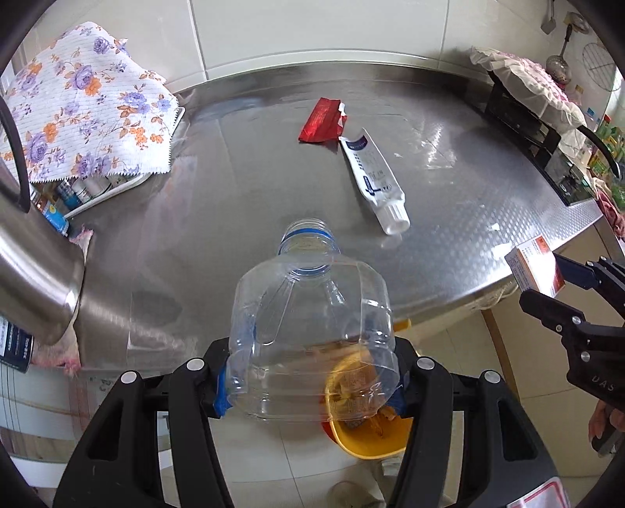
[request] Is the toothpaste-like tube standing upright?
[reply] No, it's lying flat.
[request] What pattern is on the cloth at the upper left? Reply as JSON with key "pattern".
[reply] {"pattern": "floral"}
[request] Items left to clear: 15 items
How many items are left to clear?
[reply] 15 items
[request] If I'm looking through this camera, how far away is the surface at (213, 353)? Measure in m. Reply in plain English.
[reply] About 0.085 meters from the camera.
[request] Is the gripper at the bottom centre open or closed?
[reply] It is partly open, with its jaws on either side of a clear plastic bottle.
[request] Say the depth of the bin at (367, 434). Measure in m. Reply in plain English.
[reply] Depth: 0.454 meters.
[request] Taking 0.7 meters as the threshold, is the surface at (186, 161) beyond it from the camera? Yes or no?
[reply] no
